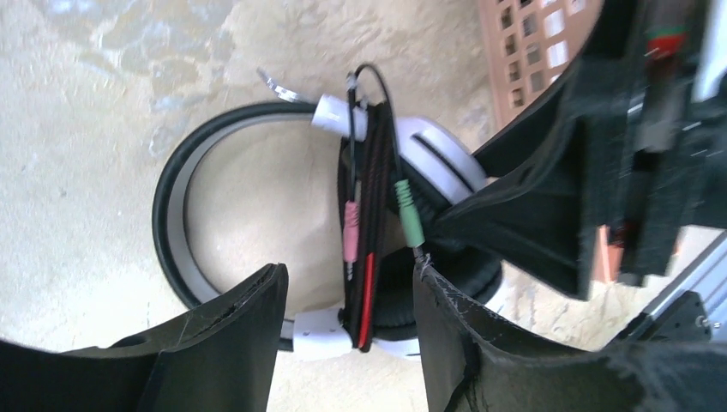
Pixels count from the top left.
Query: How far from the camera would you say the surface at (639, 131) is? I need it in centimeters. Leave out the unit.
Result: 9.9
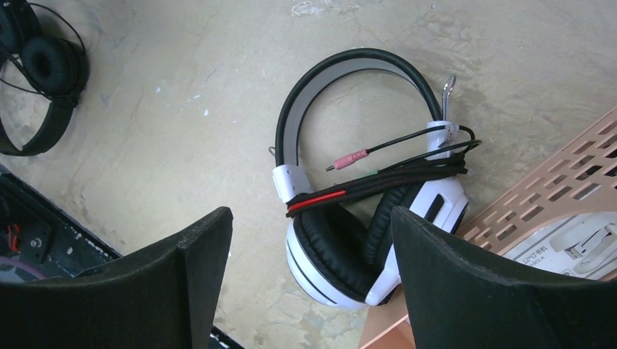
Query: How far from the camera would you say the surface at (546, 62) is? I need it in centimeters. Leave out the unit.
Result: 25.7
